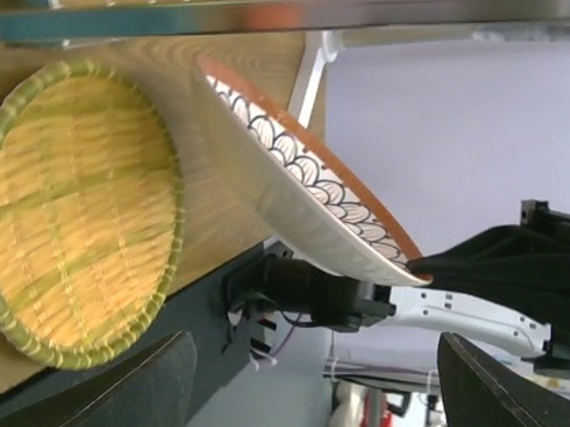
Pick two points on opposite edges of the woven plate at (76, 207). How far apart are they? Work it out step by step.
True size ≈ 16.9 cm
Opposite edges: (75, 63), (75, 367)
Apparent size = 367 − 63 = 304 px
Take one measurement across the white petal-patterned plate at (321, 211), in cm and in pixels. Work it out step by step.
True size ≈ 15.9 cm
Opposite edges: (193, 77), (391, 285)
Apparent size = √((391 − 193)² + (285 − 77)²) = 287 px
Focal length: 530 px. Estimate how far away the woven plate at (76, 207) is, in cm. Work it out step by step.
Distance = focal length × true size / apparent size = 530 × 16.9 / 304 = 29.5 cm
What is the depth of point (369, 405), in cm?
149.1
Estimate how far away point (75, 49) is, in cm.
30.9
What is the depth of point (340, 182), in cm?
42.7
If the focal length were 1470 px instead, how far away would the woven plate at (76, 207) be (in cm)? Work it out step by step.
Distance = focal length × true size / apparent size = 1470 × 16.9 / 304 = 81.7 cm
